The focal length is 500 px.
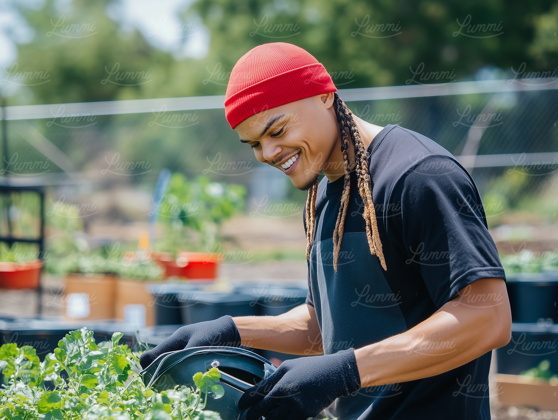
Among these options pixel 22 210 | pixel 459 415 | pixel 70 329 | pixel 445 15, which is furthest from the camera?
pixel 445 15

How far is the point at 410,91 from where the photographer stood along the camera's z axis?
7.55m

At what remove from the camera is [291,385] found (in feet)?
3.61

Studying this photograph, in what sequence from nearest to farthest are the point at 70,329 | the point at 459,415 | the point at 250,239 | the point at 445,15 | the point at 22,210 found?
the point at 459,415
the point at 70,329
the point at 22,210
the point at 250,239
the point at 445,15

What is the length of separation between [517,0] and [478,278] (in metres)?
16.2

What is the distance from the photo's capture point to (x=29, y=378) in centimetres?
127

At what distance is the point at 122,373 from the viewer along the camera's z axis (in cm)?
112

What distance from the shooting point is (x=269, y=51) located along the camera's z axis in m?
1.45

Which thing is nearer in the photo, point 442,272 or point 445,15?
point 442,272

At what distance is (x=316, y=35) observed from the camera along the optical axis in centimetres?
1462

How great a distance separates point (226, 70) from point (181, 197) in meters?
11.2

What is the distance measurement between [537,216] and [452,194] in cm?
909

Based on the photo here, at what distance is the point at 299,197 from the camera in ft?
30.1

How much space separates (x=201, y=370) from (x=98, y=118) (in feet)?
27.4

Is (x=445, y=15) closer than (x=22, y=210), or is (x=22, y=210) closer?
(x=22, y=210)

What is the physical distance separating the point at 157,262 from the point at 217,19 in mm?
14839

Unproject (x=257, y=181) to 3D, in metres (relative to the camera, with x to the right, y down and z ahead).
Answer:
(-0.39, -0.54, 9.32)

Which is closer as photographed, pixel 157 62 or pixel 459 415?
pixel 459 415

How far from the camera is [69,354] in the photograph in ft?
3.77

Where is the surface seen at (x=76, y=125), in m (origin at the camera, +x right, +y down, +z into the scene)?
(-3.48, -1.45, 8.56)

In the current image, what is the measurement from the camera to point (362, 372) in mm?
1108

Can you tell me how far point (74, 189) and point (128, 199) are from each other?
126 centimetres

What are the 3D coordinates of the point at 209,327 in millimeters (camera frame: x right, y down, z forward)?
(-216, 364, 1546)
